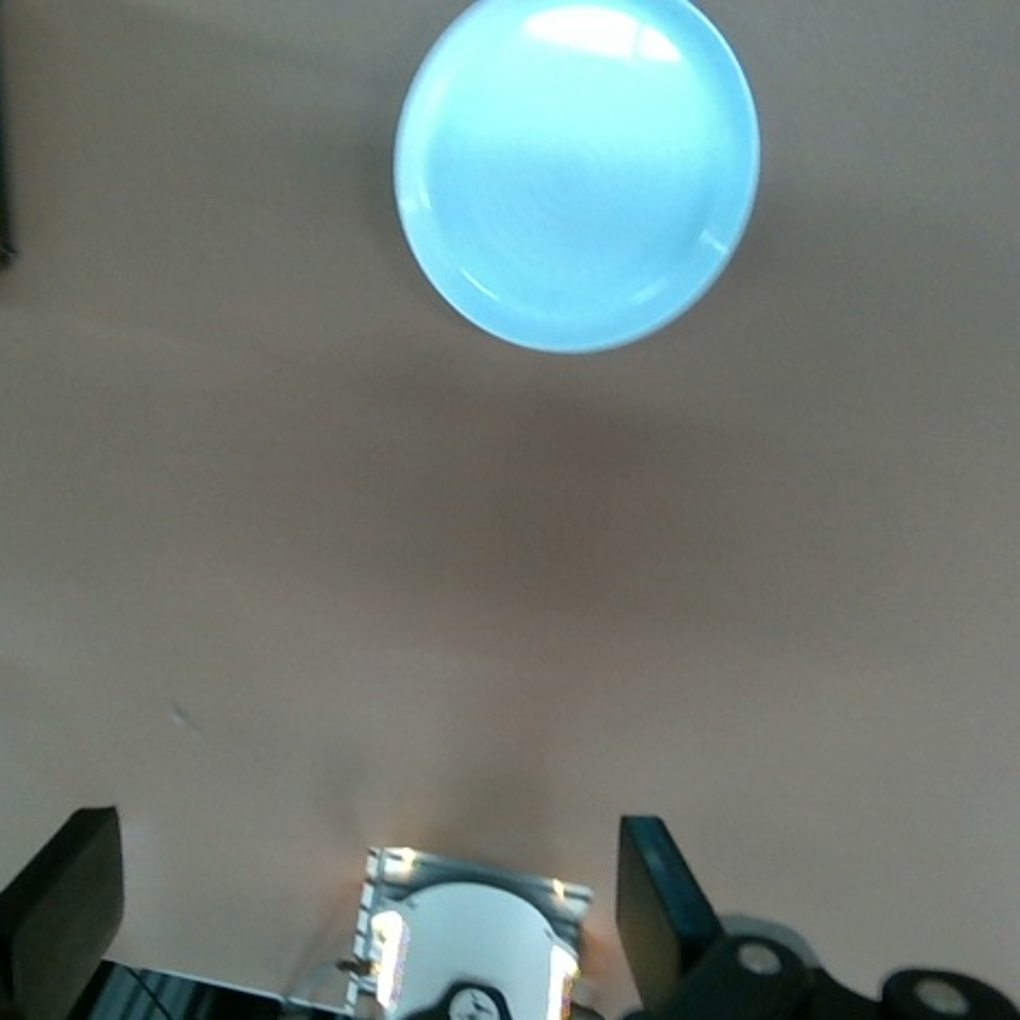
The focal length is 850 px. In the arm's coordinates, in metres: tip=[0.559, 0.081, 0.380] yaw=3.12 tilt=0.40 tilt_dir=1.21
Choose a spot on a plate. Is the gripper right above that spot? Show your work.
Plate: at (575, 143)
Where the gripper would land: (497, 331)
Offset right in the image: about 0.038 m
Offset up in the image: about 0.100 m
Image right, in the arm's axes = (cos(yaw), sin(yaw)) = (cos(3.12), sin(3.12)) = (-1.000, 0.022)
Image up, in the arm's axes = (-sin(yaw), cos(yaw)) = (-0.022, -1.000)
Move = offset right * image right + offset up * image up = 0.038 * (-1.000, 0.022) + 0.100 * (-0.022, -1.000) = (-0.040, -0.099) m
Goal = tip + move = (0.559, 0.081) + (-0.040, -0.099) = (0.519, -0.018) m
Distance to move = sqrt((-0.040)^2 + (-0.099)^2) = 0.107 m
Lined up (within 0.02 m)? 0.107 >= 0.02, so no
